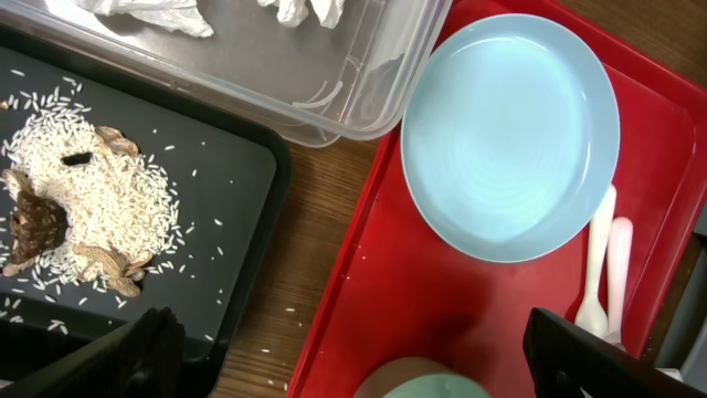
Input: Please give the horizontal and the vertical move that line up the jaws with the light blue bowl near (x=512, y=117).
(A) 12.6 centimetres left; 0.6 centimetres up
(B) 12.6 centimetres right; 0.6 centimetres up
Output: B
Input: Does the ray from the fingers go within 5 centimetres of the black tray near (x=244, y=155)?
(A) No
(B) Yes
Output: A
Input: gripper pushed 10 centimetres where it points... still short of the light blue bowl near (x=512, y=117)?
(A) No
(B) Yes
Output: B
Input: What advance is still needed to bring the fingertips level with the black tray near (x=244, y=155)?
(A) 10.6 centimetres
(B) 16.6 centimetres
Output: B
